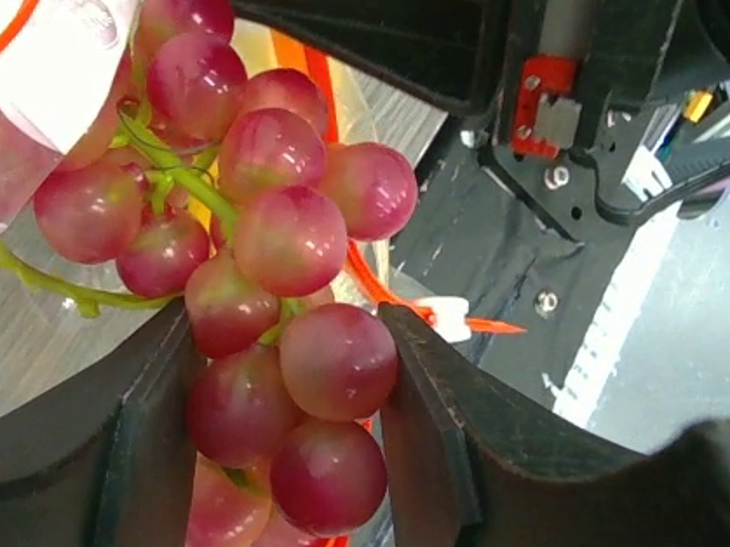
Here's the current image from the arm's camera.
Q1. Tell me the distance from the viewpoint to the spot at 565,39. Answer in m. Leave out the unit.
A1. 0.113

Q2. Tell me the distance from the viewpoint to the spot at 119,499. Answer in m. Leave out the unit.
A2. 0.076

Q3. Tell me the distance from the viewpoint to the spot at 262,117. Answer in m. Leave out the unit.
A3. 0.123

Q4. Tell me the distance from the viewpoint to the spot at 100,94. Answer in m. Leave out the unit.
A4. 0.124

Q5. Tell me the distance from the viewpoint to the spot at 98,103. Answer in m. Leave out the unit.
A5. 0.123

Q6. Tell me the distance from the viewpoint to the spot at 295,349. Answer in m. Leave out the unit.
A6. 0.115

